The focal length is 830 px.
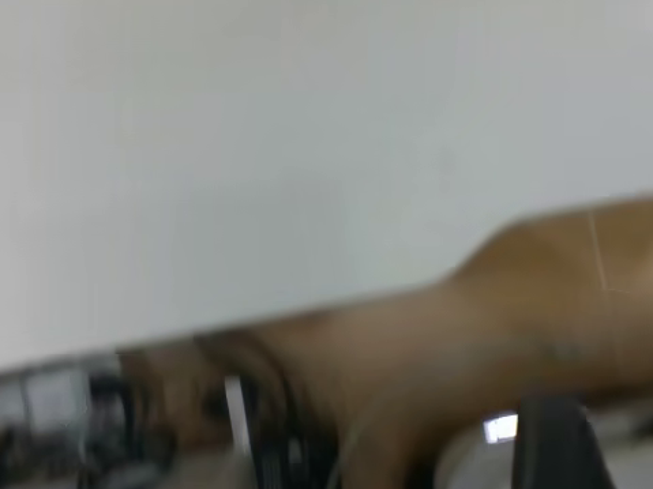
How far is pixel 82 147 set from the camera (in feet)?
1.412

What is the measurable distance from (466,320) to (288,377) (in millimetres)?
288

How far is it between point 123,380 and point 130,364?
0.085ft

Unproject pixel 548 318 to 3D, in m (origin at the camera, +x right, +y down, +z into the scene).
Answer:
(0.348, 0.115, 1.289)

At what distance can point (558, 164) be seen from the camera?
43.2 cm

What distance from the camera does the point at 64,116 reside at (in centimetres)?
43.1

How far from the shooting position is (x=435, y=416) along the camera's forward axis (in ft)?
4.115

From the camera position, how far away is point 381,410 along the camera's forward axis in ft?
4.094

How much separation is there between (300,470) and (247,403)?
125 millimetres

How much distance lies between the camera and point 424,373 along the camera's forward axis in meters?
1.262

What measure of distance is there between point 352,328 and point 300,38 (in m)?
0.862

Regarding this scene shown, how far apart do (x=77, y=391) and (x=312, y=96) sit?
0.773 metres

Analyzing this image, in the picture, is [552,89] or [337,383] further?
[337,383]

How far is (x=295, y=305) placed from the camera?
42.7cm

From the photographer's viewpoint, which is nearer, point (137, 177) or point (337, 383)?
point (137, 177)

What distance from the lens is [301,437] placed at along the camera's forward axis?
1238mm

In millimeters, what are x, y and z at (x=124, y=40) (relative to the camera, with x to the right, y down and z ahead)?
(-101, -103, 433)

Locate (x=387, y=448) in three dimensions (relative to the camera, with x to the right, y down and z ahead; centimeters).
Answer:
(9.2, 30.6, 124.2)

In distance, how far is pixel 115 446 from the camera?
111.2 cm

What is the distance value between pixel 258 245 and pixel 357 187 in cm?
5.9

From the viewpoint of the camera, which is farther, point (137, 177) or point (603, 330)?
point (603, 330)
